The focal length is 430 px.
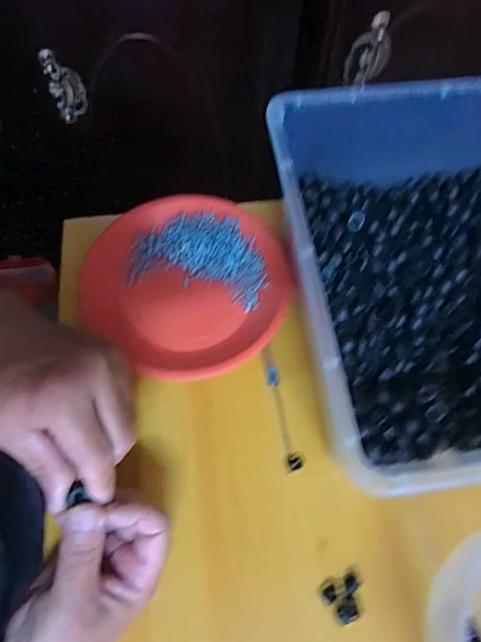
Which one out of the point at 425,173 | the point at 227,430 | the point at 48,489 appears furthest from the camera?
the point at 425,173

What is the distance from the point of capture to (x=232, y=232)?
437 mm

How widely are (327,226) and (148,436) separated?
242mm

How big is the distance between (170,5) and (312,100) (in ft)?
0.75

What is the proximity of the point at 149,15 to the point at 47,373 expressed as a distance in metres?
0.42

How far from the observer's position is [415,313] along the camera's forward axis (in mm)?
382

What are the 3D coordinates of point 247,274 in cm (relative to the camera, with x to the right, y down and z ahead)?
(0.7, -4.6, 42.7)

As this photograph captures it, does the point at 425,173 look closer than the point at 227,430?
No

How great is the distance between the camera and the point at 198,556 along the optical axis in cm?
34.8

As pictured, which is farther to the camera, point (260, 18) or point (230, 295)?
point (260, 18)

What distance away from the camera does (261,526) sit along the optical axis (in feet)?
1.17

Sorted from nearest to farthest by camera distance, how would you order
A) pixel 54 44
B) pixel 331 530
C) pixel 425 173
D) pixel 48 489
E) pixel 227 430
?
pixel 48 489 → pixel 331 530 → pixel 227 430 → pixel 425 173 → pixel 54 44

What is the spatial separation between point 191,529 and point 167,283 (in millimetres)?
225

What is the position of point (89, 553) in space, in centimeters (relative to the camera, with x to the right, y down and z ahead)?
(-9.2, 14.1, 25.9)

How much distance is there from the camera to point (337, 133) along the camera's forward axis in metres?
0.37

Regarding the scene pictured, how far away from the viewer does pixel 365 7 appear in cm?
43.4

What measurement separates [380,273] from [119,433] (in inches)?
9.81

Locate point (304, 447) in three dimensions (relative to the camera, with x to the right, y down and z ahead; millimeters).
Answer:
(56, 110, 371)

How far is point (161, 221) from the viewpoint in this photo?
0.44m

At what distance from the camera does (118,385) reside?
0.27m

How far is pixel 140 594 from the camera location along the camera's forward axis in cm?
28.1

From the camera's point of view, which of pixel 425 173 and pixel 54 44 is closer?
pixel 425 173

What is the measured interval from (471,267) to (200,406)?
0.27 metres
